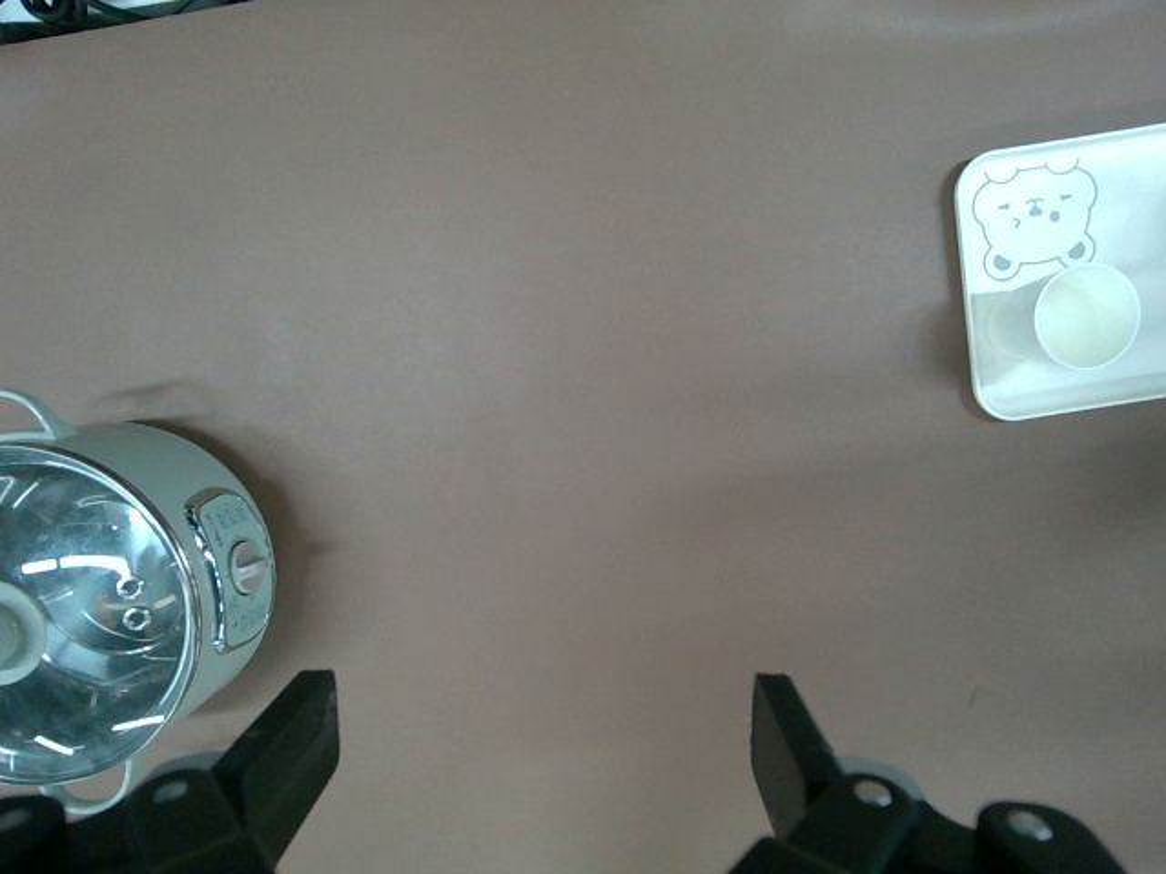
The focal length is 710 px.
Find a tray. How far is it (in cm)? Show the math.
Position in the image: (995, 376)
Edge pixels: (1057, 141), (1083, 411)
Apparent size = √((1083 - 1057)² + (411 - 141)²) = 271 px
True size ≈ 22.4 cm
Distance = focal length × true size / apparent size = 710 × 22.4 / 271 = 58.7 cm
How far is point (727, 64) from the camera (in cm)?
57.2
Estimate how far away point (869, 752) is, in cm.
63.0
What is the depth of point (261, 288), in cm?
59.0
